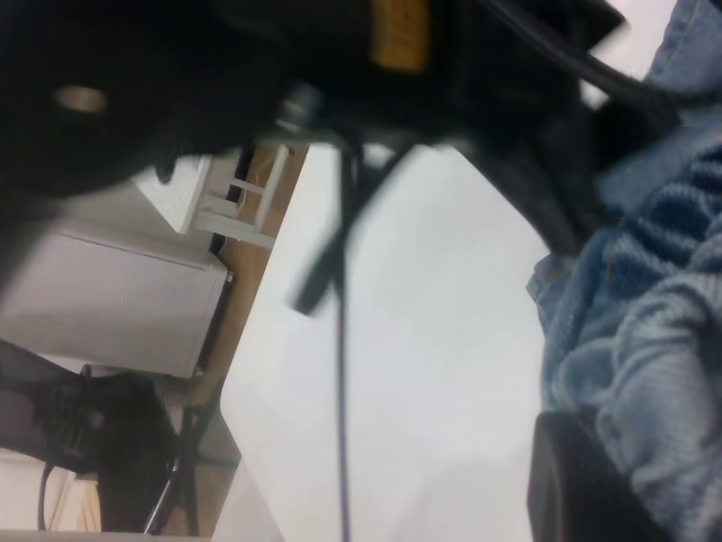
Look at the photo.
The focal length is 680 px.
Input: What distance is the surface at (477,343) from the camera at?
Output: around 0.49 m
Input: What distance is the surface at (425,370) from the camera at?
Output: around 0.53 m
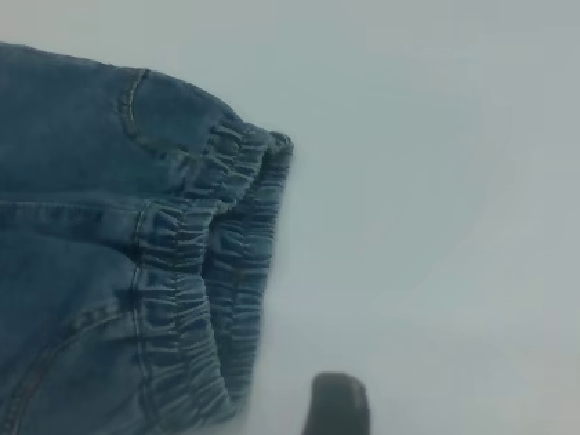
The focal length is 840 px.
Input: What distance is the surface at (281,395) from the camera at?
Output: around 0.48 m
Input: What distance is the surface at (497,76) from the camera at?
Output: around 0.65 m
